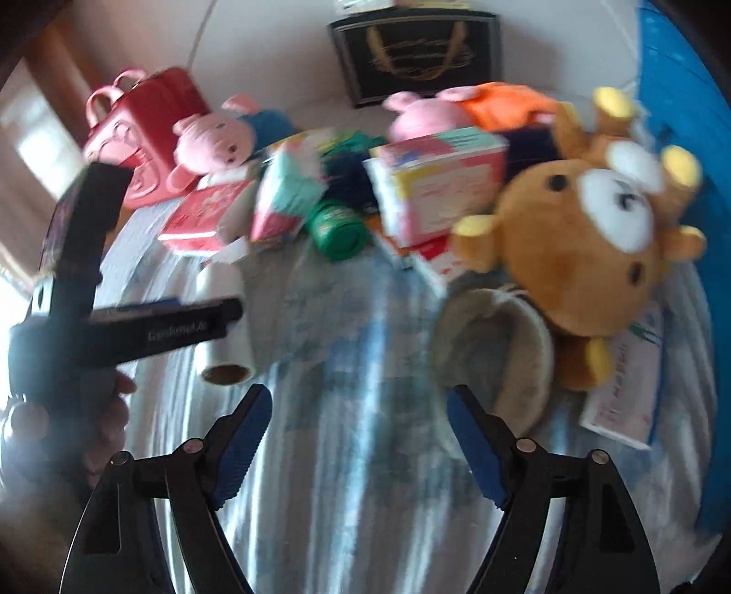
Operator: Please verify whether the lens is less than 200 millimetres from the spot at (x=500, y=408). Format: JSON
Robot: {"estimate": true}
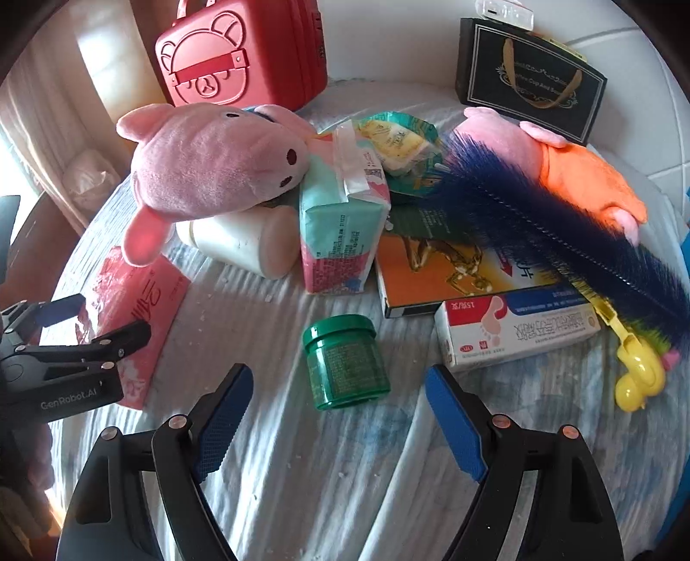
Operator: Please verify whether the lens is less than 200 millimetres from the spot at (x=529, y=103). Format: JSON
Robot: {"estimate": false}
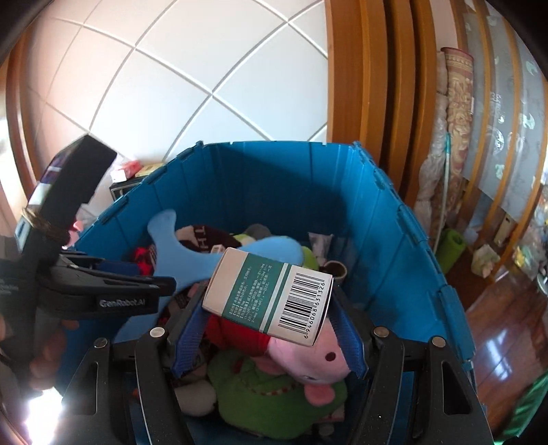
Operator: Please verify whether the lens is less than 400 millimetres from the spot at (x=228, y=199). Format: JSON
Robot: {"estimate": false}
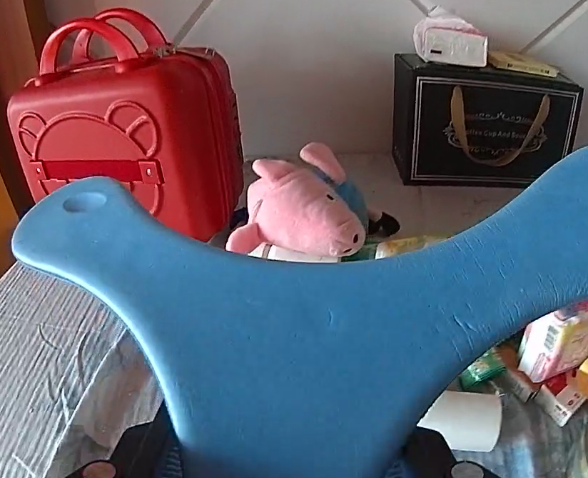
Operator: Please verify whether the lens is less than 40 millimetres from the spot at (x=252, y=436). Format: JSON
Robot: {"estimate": false}
